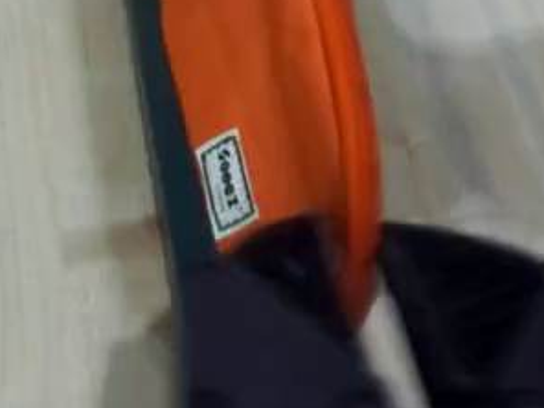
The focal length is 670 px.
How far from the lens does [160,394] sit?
25.2cm

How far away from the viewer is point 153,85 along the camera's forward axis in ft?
0.905

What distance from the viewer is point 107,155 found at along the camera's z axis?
28.5cm

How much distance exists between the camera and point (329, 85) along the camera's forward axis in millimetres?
215

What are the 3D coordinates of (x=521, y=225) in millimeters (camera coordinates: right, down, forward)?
(116, 10, 331)

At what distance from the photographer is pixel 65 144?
0.281m

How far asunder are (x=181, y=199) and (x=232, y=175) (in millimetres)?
31

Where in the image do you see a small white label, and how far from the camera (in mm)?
[228, 186], 232 mm

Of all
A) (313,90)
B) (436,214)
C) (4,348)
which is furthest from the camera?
(436,214)

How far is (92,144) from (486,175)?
0.189m

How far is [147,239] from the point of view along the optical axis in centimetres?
27.5

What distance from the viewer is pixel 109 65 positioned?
30.4 centimetres

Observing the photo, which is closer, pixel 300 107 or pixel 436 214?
pixel 300 107

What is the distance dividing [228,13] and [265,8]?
0.016 metres

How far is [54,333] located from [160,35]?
0.126 m

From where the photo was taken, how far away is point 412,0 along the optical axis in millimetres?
375

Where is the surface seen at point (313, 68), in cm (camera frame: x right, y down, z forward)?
(1.3, -4.4, 21.8)

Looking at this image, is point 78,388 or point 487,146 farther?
point 487,146
